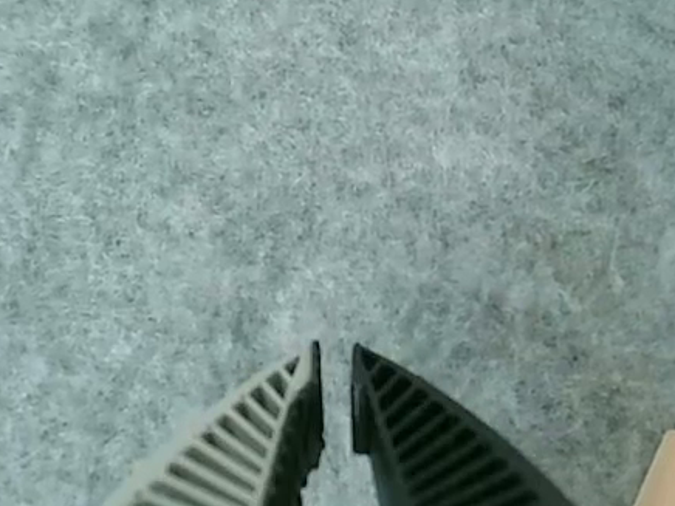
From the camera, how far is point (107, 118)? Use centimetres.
18.0 cm.
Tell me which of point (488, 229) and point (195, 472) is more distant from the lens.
Point (488, 229).
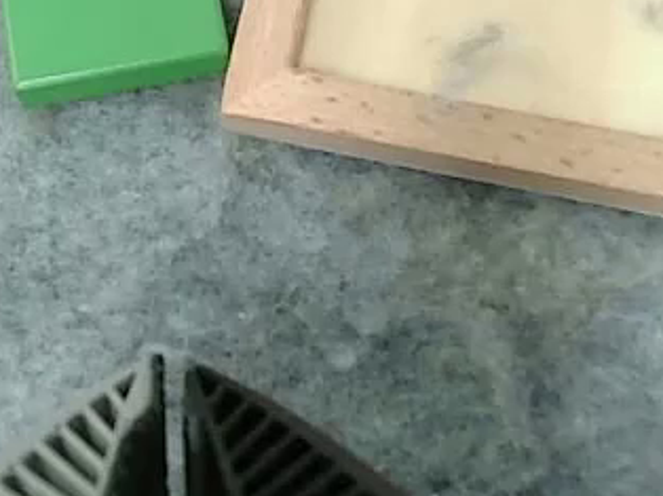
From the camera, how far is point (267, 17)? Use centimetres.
16.5 cm.
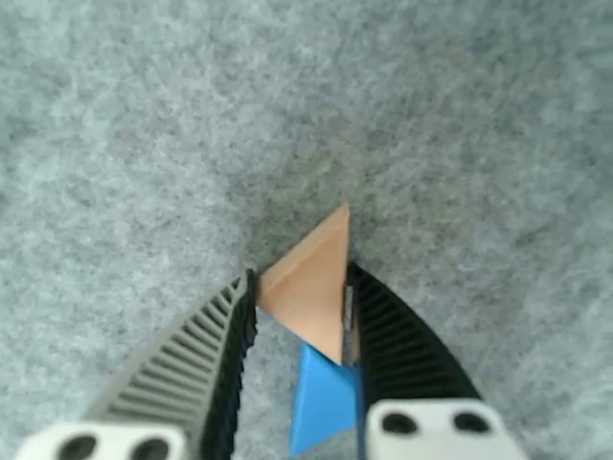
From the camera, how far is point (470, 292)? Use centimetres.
12.1 cm.
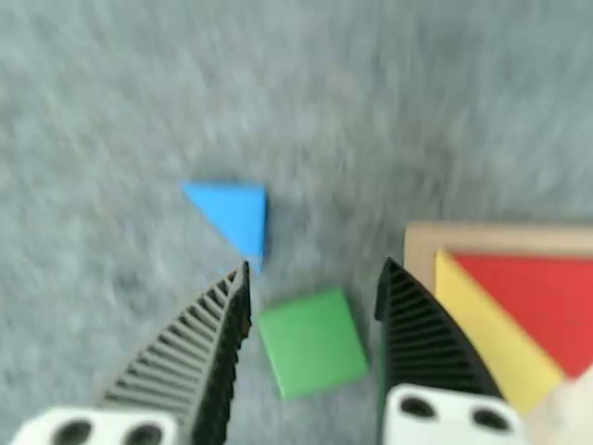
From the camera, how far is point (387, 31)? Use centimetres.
15.2 cm.
